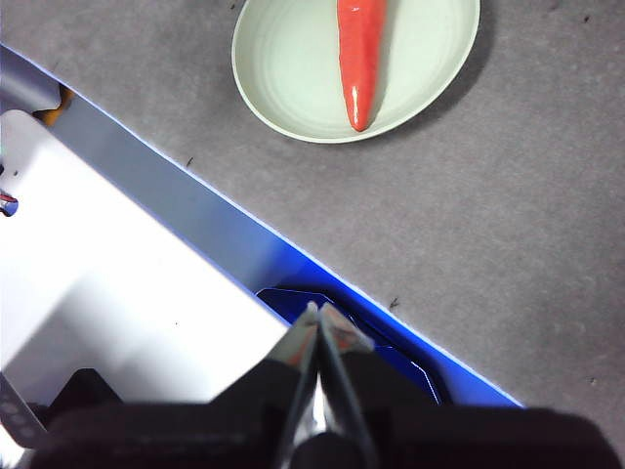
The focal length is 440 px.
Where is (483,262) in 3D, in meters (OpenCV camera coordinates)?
(0.111, 0.020, 0.300)

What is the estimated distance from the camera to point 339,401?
94 millimetres

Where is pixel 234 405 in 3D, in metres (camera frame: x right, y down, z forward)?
(-0.015, 0.029, 0.075)

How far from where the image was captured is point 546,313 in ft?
0.924

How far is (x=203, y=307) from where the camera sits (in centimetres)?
35.5

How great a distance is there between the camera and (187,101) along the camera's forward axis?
1.347ft

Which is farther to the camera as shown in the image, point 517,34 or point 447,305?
point 517,34

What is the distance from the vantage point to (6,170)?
18.44 inches

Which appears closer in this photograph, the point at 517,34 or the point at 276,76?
the point at 517,34

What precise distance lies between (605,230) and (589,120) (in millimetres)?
76

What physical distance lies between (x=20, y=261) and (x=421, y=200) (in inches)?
15.20

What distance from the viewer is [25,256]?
43.0cm

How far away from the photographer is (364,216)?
13.14 inches

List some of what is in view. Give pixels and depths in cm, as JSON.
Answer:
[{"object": "white box", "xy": [108, 275], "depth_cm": 39.5}, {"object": "plate", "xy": [294, 68], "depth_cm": 38.3}]

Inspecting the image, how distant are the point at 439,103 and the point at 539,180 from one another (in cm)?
9.3

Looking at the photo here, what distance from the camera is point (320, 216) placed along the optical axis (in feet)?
1.131

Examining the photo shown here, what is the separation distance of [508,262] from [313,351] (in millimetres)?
225

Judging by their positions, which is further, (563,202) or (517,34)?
(517,34)
